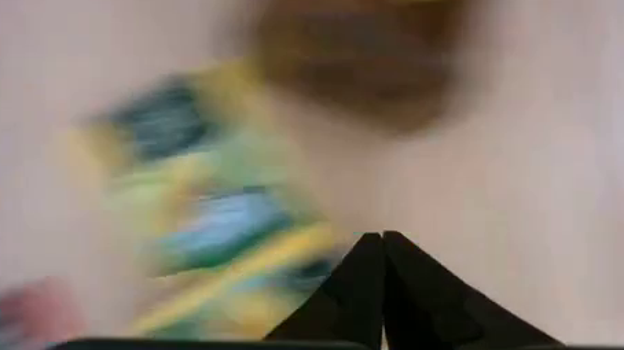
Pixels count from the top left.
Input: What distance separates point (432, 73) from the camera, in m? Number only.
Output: 0.195
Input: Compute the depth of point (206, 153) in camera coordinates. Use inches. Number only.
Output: 6.7
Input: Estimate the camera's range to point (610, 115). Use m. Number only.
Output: 0.205
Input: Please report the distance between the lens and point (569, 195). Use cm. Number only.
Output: 19.7
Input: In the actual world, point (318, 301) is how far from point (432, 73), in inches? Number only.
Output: 5.9
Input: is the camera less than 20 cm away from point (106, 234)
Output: yes
